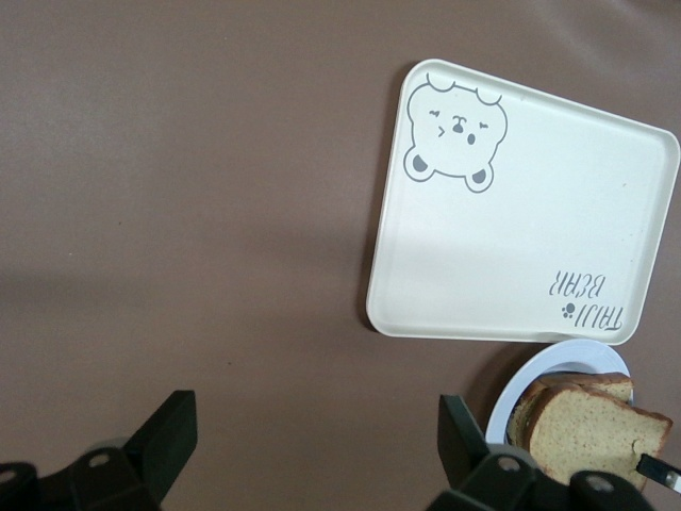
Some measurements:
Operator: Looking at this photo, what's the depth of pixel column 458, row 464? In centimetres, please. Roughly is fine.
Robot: Estimated at 12 cm.
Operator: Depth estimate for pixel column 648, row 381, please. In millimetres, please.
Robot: I'd say 562 mm.
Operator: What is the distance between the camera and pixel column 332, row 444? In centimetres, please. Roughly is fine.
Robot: Roughly 42 cm.
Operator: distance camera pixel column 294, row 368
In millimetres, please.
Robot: Pixel column 294, row 368 sits about 395 mm away.
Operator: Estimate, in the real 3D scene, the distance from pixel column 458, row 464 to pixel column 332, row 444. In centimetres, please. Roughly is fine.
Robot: Close to 33 cm.
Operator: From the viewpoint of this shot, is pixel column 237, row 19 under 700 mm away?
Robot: Yes
